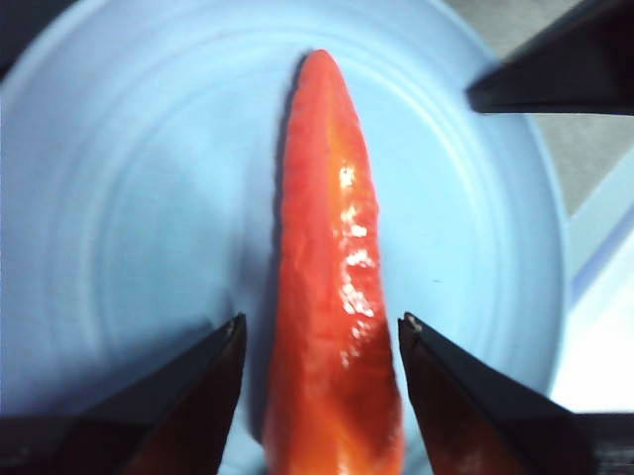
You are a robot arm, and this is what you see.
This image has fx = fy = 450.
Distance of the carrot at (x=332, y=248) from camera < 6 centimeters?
Nope.
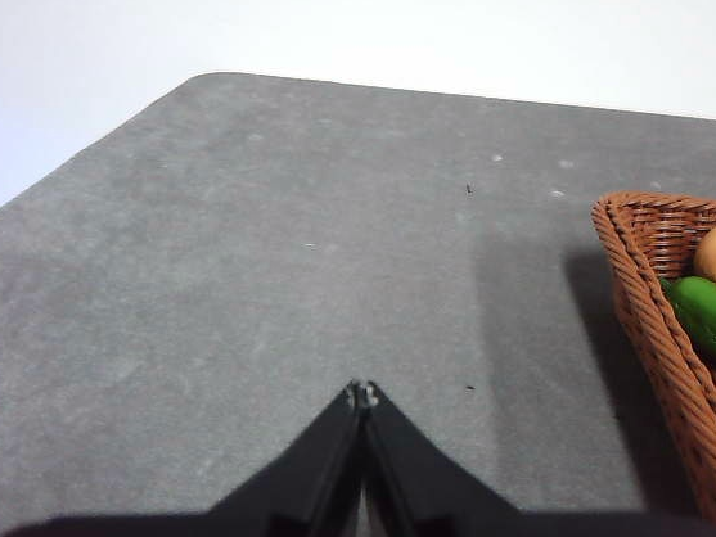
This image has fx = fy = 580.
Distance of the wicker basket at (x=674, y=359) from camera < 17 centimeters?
Nope.
